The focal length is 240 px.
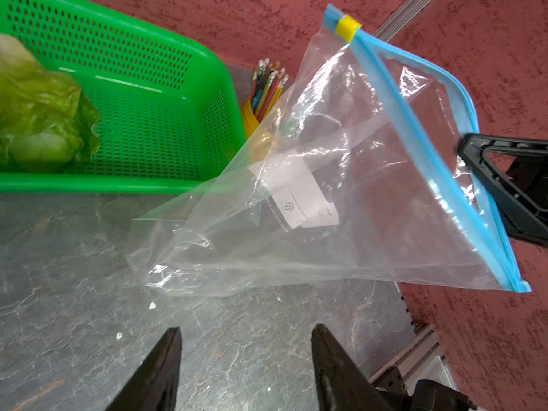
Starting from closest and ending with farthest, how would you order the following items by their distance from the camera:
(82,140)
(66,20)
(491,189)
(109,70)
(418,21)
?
(491,189)
(82,140)
(66,20)
(109,70)
(418,21)

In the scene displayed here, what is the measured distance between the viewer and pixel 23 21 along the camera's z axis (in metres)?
0.29

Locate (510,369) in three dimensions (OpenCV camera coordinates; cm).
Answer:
(50.9, 33.4, 60.8)

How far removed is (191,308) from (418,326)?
646 millimetres

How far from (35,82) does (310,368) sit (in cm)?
54.4

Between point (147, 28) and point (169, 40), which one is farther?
point (169, 40)

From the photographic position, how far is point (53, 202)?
0.29 m

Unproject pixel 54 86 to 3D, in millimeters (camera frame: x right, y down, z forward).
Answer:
(-244, -123, 241)

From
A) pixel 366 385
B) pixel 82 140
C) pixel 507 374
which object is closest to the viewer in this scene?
pixel 366 385

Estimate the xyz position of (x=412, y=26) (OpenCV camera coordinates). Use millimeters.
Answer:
(361, -444, 684)

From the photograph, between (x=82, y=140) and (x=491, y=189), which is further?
(x=82, y=140)

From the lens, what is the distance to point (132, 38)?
35.3 cm

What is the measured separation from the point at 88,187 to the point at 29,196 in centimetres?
12.0

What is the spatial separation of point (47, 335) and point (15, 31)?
370mm

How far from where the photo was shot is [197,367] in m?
0.33

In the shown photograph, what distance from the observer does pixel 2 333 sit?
0.747 feet

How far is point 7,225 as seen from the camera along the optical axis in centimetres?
25.5

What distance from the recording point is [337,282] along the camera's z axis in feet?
1.83

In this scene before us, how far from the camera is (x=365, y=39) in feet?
0.54

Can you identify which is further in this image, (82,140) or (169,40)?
(169,40)

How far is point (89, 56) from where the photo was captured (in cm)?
34.6

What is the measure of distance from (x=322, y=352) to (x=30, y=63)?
38.8cm

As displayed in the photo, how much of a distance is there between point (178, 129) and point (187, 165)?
0.07 m
